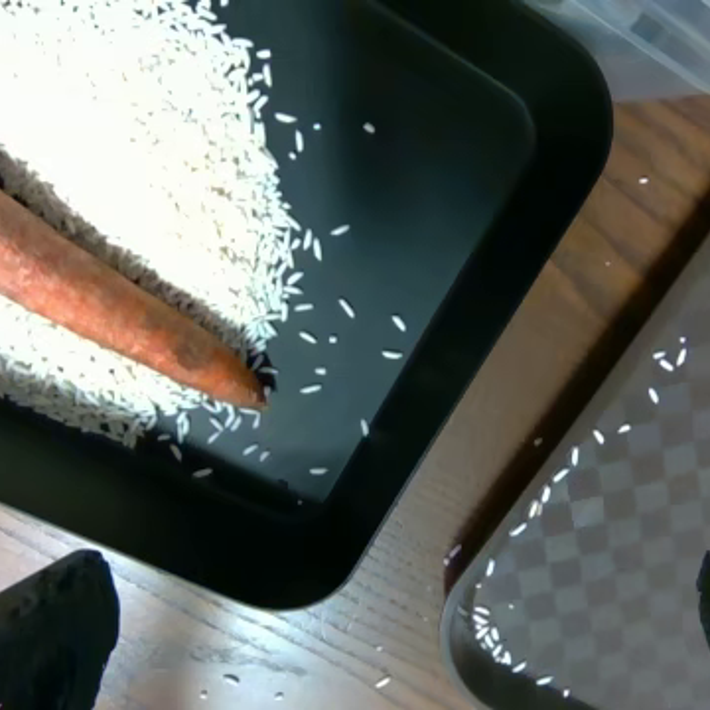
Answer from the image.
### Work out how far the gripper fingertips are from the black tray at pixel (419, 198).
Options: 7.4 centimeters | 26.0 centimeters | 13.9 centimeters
13.9 centimeters

